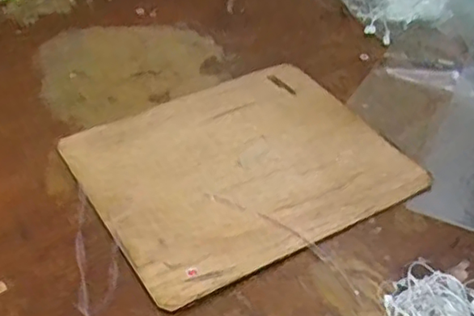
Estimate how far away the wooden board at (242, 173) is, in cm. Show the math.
Edges: (58, 144), (429, 182)
True size ≈ 36.9 cm
Size in pixels = √((429 − 58)² + (182 − 144)²) = 373 px
Focal length ≈ 600 px
Depth = focal length × true size ÷ size in pixels = 600 × 36.9 ÷ 373 = 59.4 cm
